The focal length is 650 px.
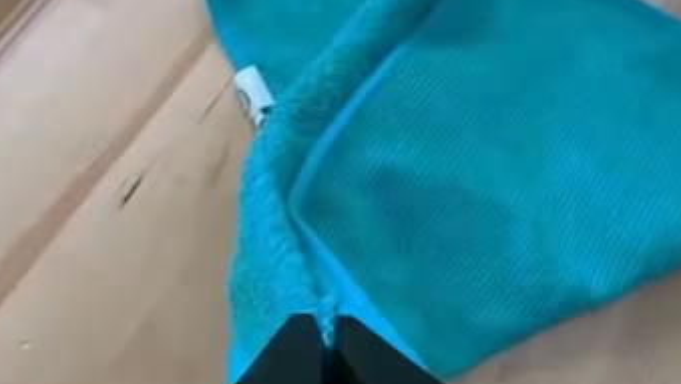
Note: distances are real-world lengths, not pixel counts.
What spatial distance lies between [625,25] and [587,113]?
0.043 m

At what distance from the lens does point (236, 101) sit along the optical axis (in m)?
0.248

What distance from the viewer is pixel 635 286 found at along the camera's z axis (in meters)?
0.228

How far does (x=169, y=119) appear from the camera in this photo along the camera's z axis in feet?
0.796

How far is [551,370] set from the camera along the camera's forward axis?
0.219 meters

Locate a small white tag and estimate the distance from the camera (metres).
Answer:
[252, 89], 0.243 metres

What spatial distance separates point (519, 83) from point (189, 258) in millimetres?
135

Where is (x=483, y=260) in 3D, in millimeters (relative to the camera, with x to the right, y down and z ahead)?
(46, 23, 220)

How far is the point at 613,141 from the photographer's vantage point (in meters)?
0.241

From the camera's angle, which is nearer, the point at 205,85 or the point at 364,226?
the point at 364,226

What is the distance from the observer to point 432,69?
0.246 meters

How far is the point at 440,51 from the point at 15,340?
0.597ft

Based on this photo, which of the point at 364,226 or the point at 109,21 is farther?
the point at 109,21

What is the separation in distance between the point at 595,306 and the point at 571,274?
0.054ft

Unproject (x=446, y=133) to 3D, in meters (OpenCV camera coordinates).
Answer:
(0.037, -0.020, 0.236)

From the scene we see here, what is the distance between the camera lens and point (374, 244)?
21.6 centimetres

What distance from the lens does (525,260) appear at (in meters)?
0.220
